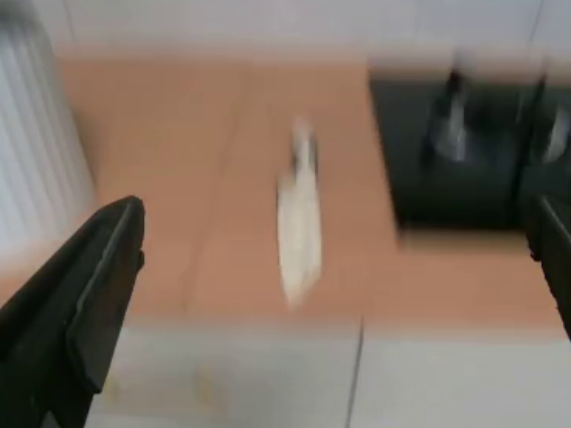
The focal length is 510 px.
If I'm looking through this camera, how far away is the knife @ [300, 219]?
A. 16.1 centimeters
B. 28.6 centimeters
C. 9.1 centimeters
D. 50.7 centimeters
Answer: D. 50.7 centimeters
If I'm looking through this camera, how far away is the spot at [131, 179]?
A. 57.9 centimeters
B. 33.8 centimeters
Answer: A. 57.9 centimeters
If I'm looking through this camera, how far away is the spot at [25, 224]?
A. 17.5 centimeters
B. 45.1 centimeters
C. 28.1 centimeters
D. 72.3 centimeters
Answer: B. 45.1 centimeters
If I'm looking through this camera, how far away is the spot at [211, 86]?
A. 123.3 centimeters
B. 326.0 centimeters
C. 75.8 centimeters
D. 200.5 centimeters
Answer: C. 75.8 centimeters
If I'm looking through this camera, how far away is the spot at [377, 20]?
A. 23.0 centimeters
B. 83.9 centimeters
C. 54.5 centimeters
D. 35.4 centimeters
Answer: B. 83.9 centimeters
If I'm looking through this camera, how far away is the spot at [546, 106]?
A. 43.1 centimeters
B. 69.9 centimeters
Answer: B. 69.9 centimeters
